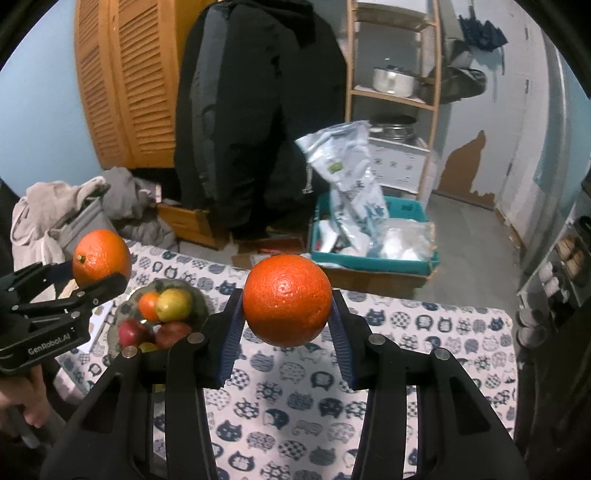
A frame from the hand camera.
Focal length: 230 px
Query: Facing the camera, which way do I nudge the red apple near <134, 332> so it gets nearer the dark orange near <288, 294>, my right or left?
Result: Left
Query: In a photo editor, should I drag the red apple near <134, 332> left or right to bring it horizontally closer to the dark orange near <288, 294>?
Result: Right
